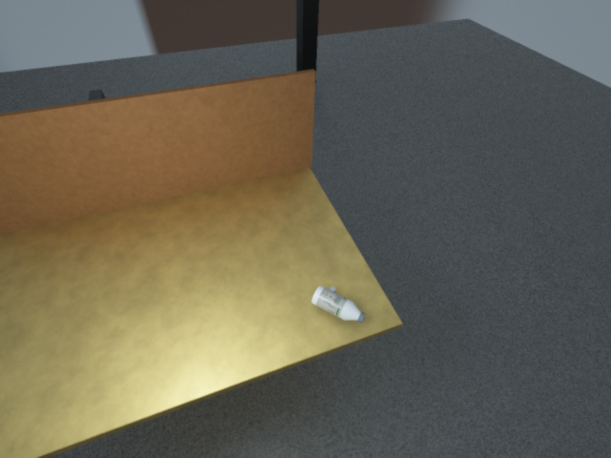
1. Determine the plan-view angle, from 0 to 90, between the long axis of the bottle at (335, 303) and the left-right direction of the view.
about 30°
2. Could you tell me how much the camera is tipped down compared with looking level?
about 49°
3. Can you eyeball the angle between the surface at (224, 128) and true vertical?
about 0°
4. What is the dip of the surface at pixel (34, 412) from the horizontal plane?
about 0°
